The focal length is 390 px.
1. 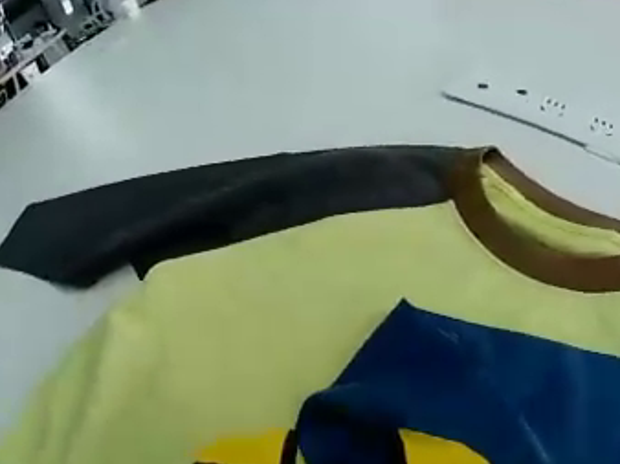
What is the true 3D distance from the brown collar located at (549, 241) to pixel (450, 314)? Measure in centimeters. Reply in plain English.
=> From the brown collar located at (549, 241) to pixel (450, 314) it is 7.1 centimeters.
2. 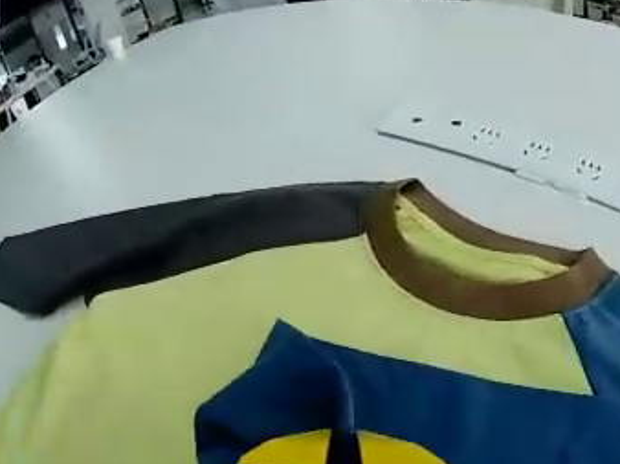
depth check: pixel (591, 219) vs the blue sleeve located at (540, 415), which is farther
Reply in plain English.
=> Ranking pixel (591, 219) and the blue sleeve located at (540, 415) by depth, the farther comes out as pixel (591, 219).
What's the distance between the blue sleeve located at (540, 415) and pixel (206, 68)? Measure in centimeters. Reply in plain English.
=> As the crow flies, the blue sleeve located at (540, 415) to pixel (206, 68) is 70.3 centimeters.
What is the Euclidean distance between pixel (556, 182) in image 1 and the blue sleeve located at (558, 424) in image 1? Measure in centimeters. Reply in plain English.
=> The segment joining pixel (556, 182) in image 1 and the blue sleeve located at (558, 424) in image 1 has a length of 15.1 centimeters.
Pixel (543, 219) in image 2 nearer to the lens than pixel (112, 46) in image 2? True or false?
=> true
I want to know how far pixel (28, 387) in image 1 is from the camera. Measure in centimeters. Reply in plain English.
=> From where the picture was taken, pixel (28, 387) in image 1 is about 20.0 centimeters away.
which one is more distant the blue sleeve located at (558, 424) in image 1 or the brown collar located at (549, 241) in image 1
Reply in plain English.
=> Between the brown collar located at (549, 241) in image 1 and the blue sleeve located at (558, 424) in image 1, the one that lies farther from the camera is the brown collar.
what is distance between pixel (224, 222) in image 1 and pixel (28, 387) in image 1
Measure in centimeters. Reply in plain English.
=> Between pixel (224, 222) in image 1 and pixel (28, 387) in image 1, the distance is 18.7 centimeters.
